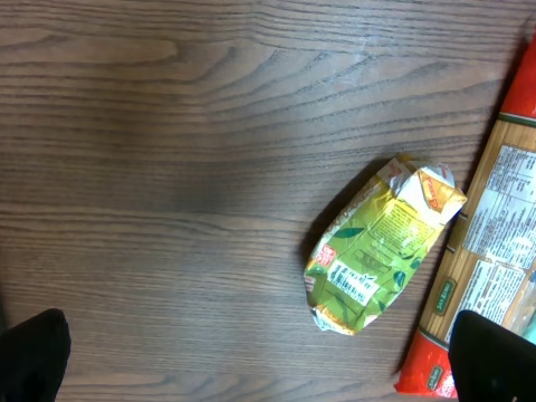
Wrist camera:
forward fingertip travel left to the green packet at column 380, row 236 (metres)	0.139
the barcode at column 357, row 285 fingertip range (metres)	0.185
the green packet at column 380, row 236 lateral offset from jaws (metres)	right by 0.085
